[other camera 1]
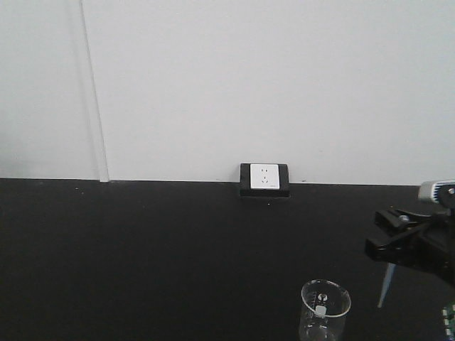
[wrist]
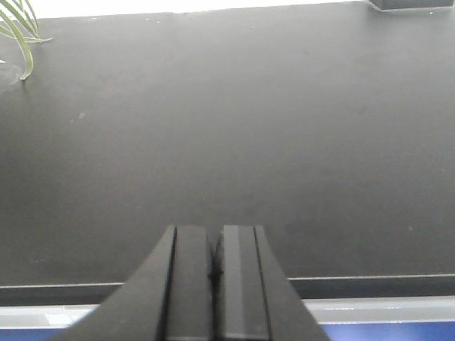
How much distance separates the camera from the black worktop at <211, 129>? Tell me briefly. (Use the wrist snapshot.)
Close to 40.9 cm.
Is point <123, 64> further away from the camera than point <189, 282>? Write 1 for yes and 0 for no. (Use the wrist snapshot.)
1
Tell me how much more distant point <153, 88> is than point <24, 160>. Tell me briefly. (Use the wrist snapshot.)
About 12.4 cm further away.
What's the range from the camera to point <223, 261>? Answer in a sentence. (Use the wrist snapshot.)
The camera is 9.8 cm from point <223, 261>.
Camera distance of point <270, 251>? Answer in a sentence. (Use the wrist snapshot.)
The depth is 10.3 cm.
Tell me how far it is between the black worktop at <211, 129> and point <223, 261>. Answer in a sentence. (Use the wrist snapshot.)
It comes to 31.8 cm.
